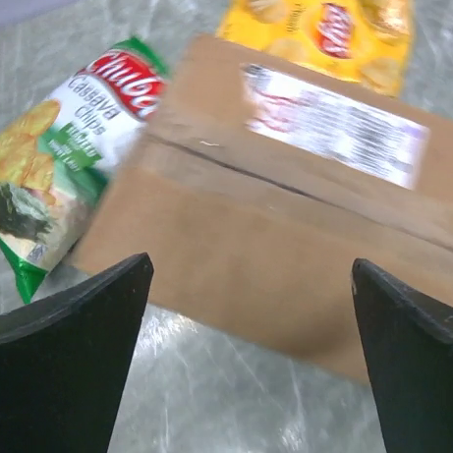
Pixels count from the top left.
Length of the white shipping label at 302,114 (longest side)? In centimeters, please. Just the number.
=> 12.3
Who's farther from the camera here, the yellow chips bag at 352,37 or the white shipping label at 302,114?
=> yellow chips bag
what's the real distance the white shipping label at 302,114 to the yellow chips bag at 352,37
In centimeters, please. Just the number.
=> 28.7
